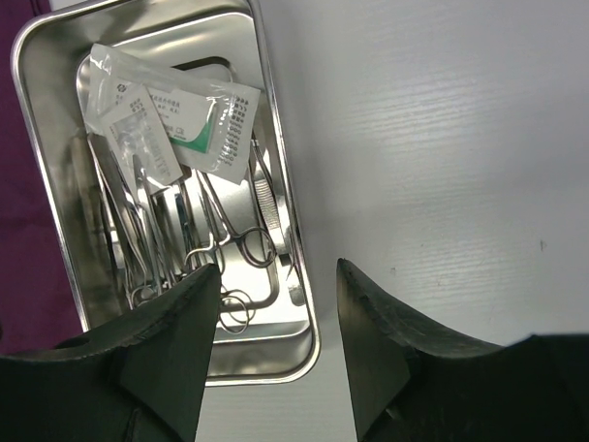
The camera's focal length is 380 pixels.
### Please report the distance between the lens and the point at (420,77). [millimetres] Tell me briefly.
230 mm.

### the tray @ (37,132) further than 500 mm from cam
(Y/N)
N

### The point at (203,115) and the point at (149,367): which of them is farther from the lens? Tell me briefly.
The point at (203,115) is farther.

